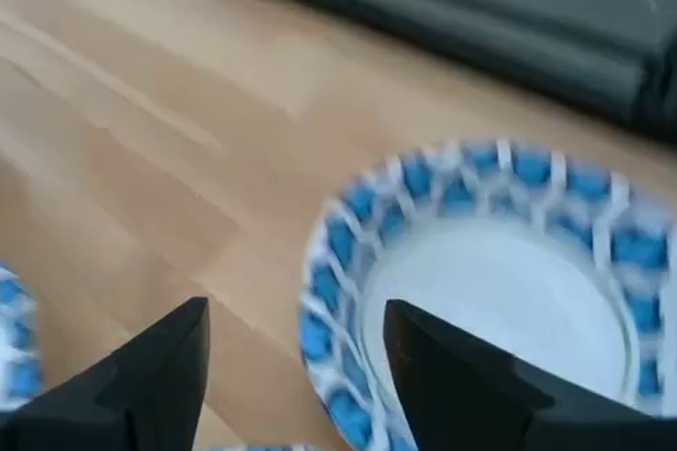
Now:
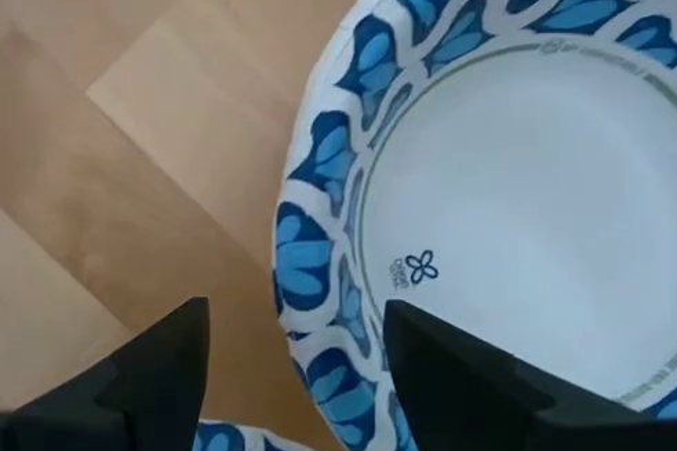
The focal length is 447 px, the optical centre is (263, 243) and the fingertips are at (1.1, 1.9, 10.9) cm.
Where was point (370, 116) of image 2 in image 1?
[347, 265]
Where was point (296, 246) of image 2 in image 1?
[308, 326]
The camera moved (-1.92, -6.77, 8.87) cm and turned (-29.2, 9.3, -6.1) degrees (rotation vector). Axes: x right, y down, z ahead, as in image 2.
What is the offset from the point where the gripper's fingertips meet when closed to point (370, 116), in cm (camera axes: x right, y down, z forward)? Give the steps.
Match in image 1: (347, 265)
Lens distortion: small
With the camera's turn undone = (347, 265) rotated by (29.2, -9.3, 6.1) degrees = (287, 29)
Parallax in y = 29 - 116 = -87 px
Pixels from centre = 29 - 243 = -214 px
Depth = (focal length × move down - pixels from centre × move ahead) / parallax = (447 × (-6.77) - (-214) × 8.87) / (-87) = (-3026.19 - (-1898.18)) / (-87) = -1128.01 / (-87) = 13.0 cm
Right of the camera = (x - centre x) × depth / focal length = (370 - 263) × 13.0 / 447 = 3.1 cm
Down from the camera = (y - centre y) × depth / focal length = (116 - 243) × 13.0 / 447 = -3.7 cm
Offset = (right, down, depth) - fingertips = (3.1, -3.7, 13.0) - (1.1, 1.9, 10.9) = (2.0, -5.6, 2.1) cm
Between the fingers? no
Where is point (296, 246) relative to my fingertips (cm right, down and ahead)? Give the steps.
Match in image 1: (308, 326)
Lens distortion: small
With the camera's turn undone = (308, 326) rotated by (29.2, -9.3, 6.1) degrees = (237, 92)
Parallax in y = 92 - 246 = -154 px
Pixels from centre = 92 - 243 = -151 px
Depth = (focal length × move down - pixels from centre × move ahead) / parallax = (447 × (-6.77) - (-151) × 8.87) / (-154) = (-3026.19 - (-1339.37)) / (-154) = -1686.82 / (-154) = 11.0 cm
Right of the camera = (x - centre x) × depth / focal length = (296 - 263) × 11.0 / 447 = 0.8 cm
Down from the camera = (y - centre y) × depth / focal length = (246 - 243) × 11.0 / 447 = 0.1 cm
Offset = (right, down, depth) - fingertips = (0.8, 0.1, 11.0) - (1.1, 1.9, 10.9) = (-0.3, -1.8, 0.1) cm
Between the fingers? maybe
